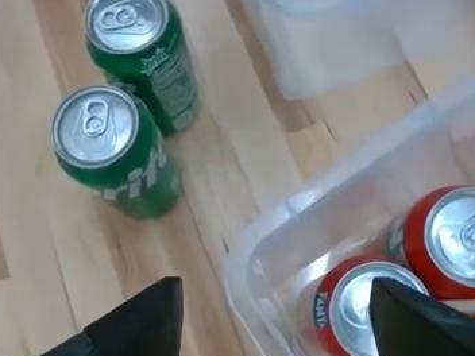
Prompt: To crop this photo so the carried can at 459,239 is cut out but the green can at 114,157 stays in, which side should be trimmed: right or left?
Response: right

Prompt: Tap the carried can at 459,239 on its right side, camera view. Does the carried can at 459,239 end up closer or farther, relative to the green can at 114,157?
Response: closer

Prompt: If a horizontal line swept up the image from its bottom edge, which would it touch first, the carried can at 459,239 or the green can at 114,157?
Response: the carried can

